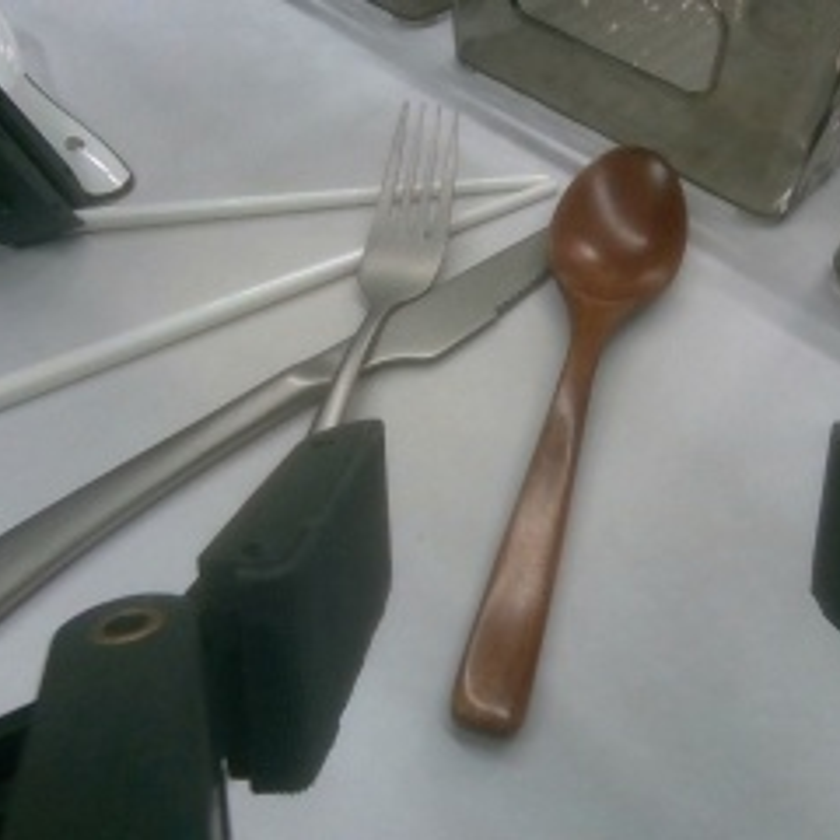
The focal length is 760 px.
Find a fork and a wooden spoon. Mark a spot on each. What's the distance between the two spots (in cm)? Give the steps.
Fork: pixel (397, 264), depth ≈ 22.7 cm
Wooden spoon: pixel (621, 222), depth ≈ 22.3 cm
Offset in the image plane ≈ 6.7 cm
Depth offset = 22.7 − 22.3 = 0.4 cm
Straight-line distance = √(offset in the image plane² + depth offset²) = √(6.7² + 0.4²) = 6.7 cm
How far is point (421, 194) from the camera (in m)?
0.250
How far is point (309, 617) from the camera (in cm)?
6.9
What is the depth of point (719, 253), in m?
0.245
